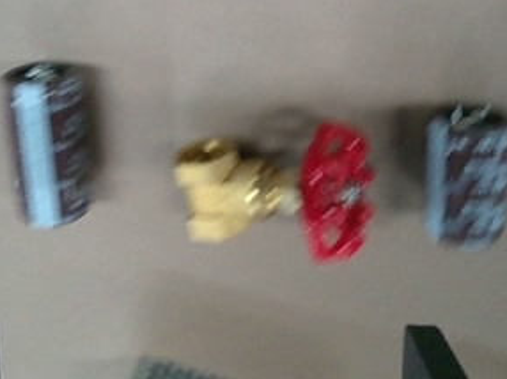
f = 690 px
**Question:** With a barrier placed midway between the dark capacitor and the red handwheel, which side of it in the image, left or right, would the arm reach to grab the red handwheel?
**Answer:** right

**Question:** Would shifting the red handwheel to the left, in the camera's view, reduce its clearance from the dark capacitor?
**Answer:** yes

